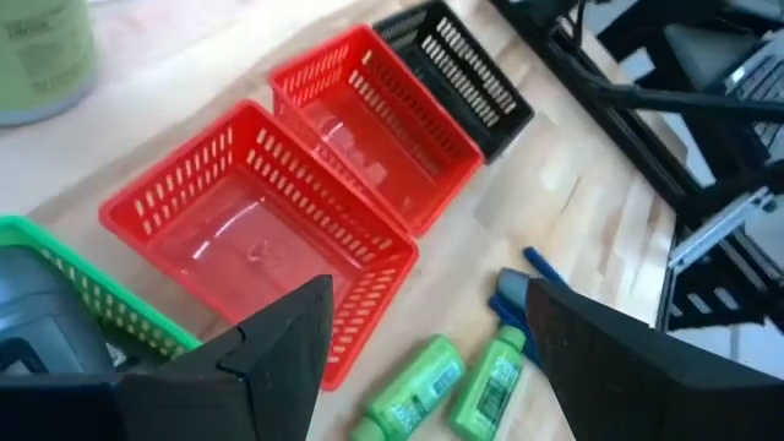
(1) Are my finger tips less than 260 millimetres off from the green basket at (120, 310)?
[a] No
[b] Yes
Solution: b
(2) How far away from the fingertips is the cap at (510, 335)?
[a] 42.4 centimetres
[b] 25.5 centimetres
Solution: b
